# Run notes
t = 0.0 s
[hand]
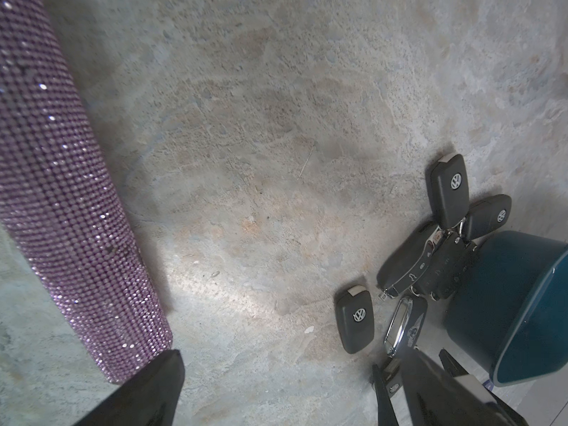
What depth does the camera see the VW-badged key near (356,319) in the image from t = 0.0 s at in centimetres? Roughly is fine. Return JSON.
{"value_cm": 20}
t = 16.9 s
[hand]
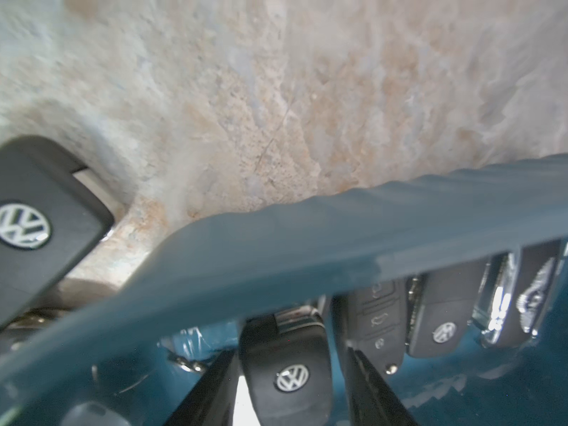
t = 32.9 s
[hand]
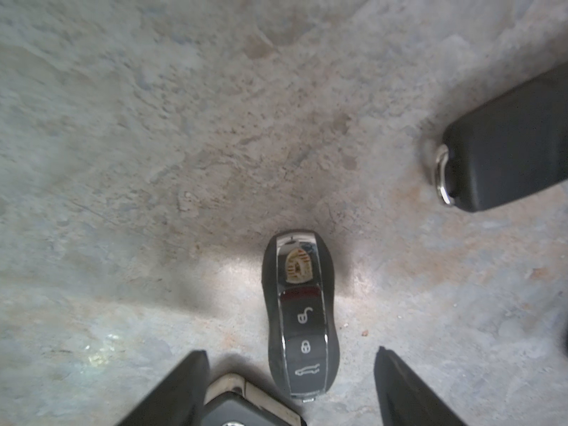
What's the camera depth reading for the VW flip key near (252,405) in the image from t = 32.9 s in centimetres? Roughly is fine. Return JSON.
{"value_cm": 11}
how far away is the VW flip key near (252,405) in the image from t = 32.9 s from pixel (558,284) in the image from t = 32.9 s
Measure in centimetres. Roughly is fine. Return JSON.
{"value_cm": 16}
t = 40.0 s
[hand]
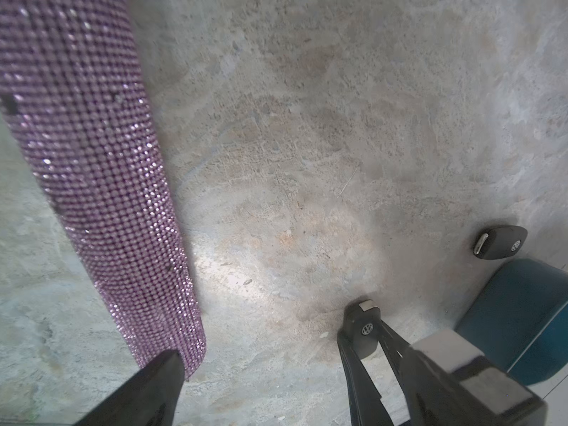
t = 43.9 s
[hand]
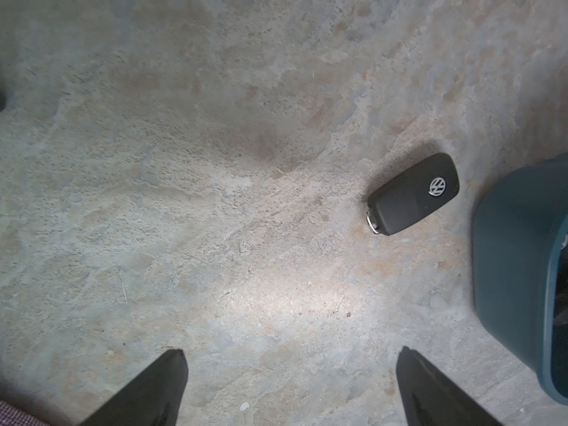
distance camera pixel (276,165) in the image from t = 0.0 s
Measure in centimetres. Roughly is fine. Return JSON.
{"value_cm": 16}
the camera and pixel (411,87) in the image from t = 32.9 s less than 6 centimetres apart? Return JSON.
{"value": false}
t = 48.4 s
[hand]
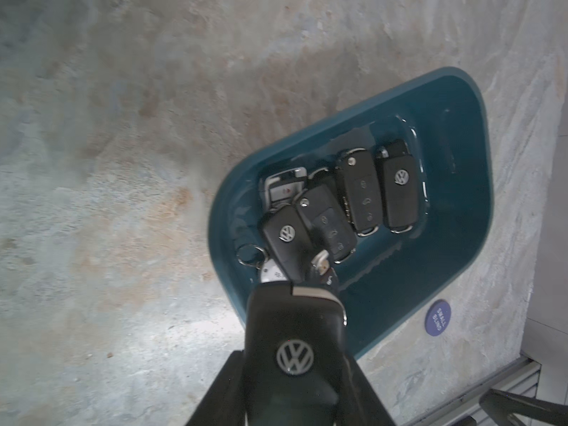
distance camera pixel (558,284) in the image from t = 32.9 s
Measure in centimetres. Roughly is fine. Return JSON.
{"value_cm": 11}
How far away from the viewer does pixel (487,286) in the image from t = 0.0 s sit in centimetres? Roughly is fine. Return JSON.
{"value_cm": 24}
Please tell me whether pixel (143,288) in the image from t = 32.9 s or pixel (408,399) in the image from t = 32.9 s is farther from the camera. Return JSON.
{"value": "pixel (143,288) in the image from t = 32.9 s"}
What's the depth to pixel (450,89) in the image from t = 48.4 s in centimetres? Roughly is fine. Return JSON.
{"value_cm": 19}
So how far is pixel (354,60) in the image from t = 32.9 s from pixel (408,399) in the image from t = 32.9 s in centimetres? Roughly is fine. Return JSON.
{"value_cm": 9}
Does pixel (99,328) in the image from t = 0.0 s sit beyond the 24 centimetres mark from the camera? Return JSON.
{"value": false}
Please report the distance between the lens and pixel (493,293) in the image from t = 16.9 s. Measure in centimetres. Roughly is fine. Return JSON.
{"value_cm": 11}
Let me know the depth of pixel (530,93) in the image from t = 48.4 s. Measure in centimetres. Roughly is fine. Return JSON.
{"value_cm": 31}
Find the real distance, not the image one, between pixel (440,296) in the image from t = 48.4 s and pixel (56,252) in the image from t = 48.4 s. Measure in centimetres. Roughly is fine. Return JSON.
{"value_cm": 39}
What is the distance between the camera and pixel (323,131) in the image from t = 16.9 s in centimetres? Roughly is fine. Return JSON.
{"value_cm": 9}
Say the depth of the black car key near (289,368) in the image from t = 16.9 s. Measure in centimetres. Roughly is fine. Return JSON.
{"value_cm": 8}
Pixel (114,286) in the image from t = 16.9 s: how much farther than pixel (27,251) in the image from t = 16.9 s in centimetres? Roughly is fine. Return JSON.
{"value_cm": 2}
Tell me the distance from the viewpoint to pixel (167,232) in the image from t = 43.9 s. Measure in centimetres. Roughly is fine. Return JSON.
{"value_cm": 16}
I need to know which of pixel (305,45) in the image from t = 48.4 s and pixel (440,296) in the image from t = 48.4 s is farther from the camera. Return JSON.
{"value": "pixel (440,296) in the image from t = 48.4 s"}
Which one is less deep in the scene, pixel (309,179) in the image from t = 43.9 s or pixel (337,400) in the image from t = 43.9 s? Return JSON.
{"value": "pixel (309,179) in the image from t = 43.9 s"}
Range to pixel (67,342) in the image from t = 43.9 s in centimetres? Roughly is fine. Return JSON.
{"value_cm": 17}
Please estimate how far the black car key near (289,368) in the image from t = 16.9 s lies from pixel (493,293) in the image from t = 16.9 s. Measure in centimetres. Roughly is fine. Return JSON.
{"value_cm": 11}
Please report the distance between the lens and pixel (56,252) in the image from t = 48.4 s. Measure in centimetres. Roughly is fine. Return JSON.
{"value_cm": 16}
